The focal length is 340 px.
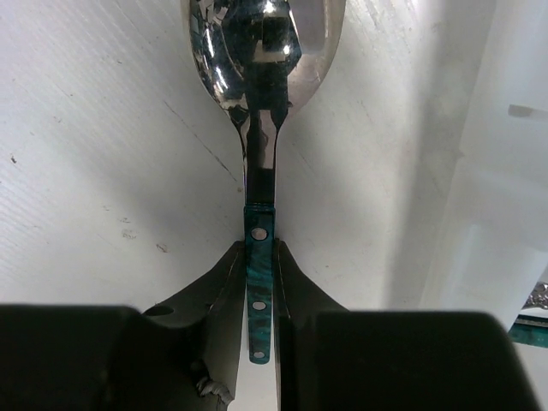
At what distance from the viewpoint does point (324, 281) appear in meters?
0.161

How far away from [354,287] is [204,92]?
0.113 m

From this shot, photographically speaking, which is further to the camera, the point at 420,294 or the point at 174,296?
the point at 420,294

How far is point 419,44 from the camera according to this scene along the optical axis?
0.098 m

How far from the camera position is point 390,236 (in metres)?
0.143

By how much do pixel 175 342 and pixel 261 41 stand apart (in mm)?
74

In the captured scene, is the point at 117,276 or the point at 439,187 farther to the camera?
the point at 117,276

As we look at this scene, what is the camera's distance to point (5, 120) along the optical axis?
0.114 metres

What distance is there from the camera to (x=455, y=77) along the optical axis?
0.328ft

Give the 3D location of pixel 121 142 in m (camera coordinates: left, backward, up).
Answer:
(0.055, -0.119, 0.024)

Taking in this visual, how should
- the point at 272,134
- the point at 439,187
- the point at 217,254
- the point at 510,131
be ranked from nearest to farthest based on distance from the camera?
1. the point at 510,131
2. the point at 272,134
3. the point at 439,187
4. the point at 217,254

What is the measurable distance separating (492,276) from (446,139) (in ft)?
0.153

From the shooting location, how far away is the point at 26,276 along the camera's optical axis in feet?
0.533

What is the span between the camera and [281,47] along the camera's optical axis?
0.086 meters

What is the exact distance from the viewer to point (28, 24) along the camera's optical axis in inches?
3.81

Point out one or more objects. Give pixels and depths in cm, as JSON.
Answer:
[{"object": "silver spoon", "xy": [261, 51], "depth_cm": 8.6}]

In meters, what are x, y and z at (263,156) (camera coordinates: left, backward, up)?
(0.004, -0.108, 0.017)

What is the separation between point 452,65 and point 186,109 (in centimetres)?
8.4
